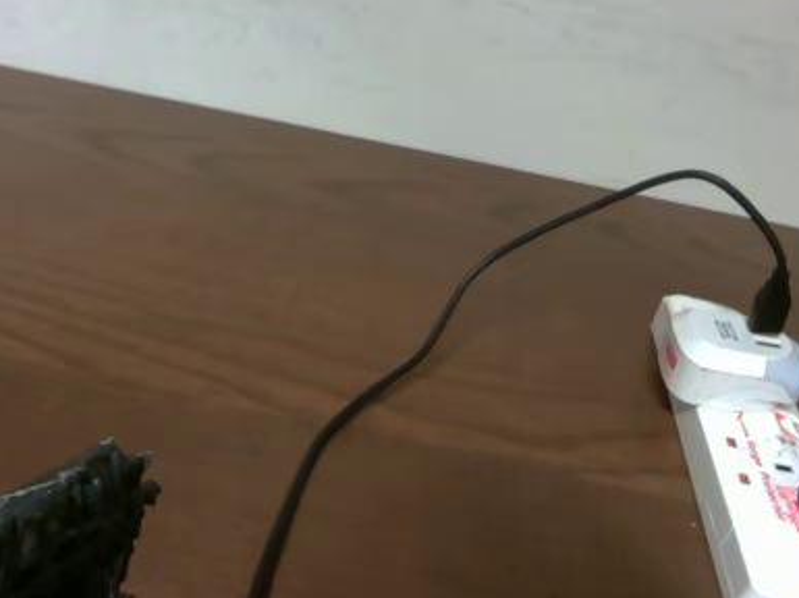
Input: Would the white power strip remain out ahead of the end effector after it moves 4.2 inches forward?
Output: yes
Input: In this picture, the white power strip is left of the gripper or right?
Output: right
